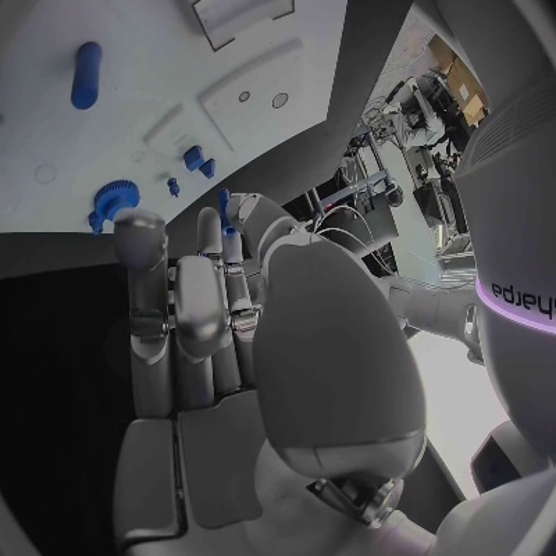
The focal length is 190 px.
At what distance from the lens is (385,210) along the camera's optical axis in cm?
138.0

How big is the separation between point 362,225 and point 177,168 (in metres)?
1.516

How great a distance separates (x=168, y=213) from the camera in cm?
30.5

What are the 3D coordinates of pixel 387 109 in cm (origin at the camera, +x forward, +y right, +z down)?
(172.8, 135.9, -167.3)

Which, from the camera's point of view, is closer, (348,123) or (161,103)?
(161,103)

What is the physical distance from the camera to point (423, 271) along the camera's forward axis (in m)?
2.824

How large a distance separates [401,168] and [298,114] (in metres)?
3.302

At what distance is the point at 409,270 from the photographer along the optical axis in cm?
291.4

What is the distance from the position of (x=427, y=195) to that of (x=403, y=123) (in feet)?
3.361

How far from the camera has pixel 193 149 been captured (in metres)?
0.191

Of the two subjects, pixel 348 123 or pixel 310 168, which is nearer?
pixel 348 123

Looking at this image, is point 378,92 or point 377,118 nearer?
point 378,92

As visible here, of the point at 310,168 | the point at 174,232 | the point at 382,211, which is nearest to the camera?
the point at 174,232

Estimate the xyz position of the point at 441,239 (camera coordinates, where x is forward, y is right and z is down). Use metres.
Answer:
(2.572, 2.918, -0.548)

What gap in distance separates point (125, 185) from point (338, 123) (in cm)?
37.2

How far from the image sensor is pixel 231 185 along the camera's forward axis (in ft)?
1.155

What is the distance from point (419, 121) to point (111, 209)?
297.0 cm

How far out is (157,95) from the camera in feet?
0.365

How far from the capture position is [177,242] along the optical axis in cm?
45.9

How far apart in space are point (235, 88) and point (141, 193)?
174mm

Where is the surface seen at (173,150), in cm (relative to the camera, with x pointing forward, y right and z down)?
(17.8, -12.1, -11.9)

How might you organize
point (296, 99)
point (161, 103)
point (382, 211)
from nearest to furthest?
point (161, 103), point (296, 99), point (382, 211)

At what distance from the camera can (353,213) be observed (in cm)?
147.2
